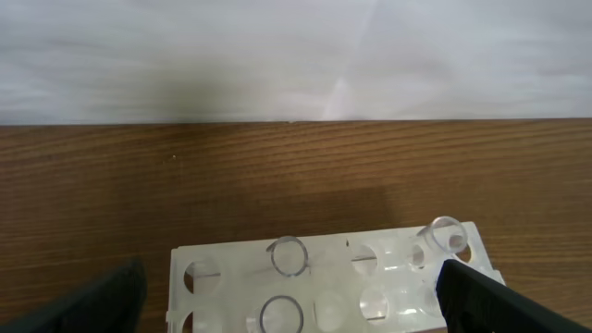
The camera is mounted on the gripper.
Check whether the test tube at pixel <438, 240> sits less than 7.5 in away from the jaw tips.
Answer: Yes.
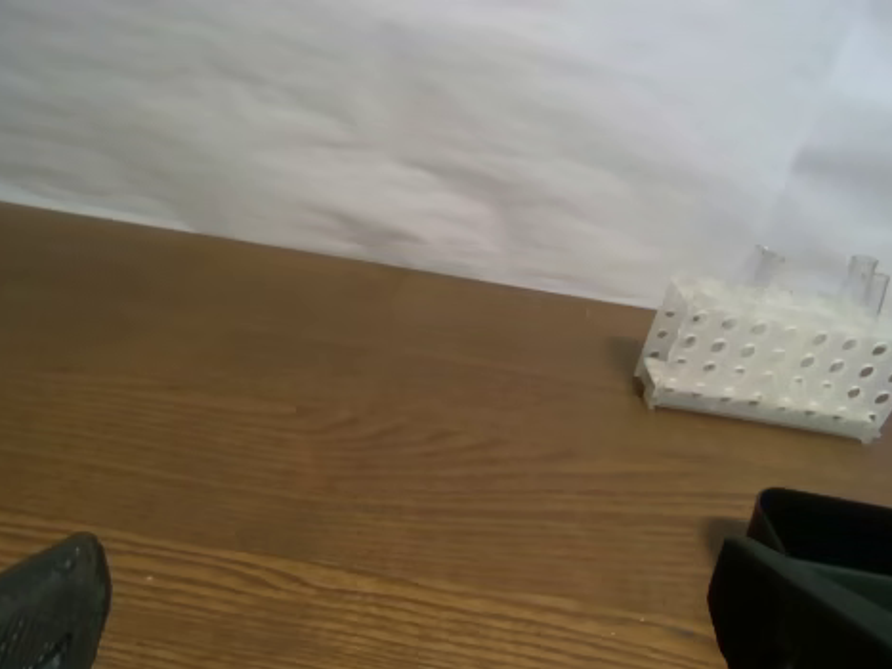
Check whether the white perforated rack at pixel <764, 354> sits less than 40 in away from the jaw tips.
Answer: Yes.
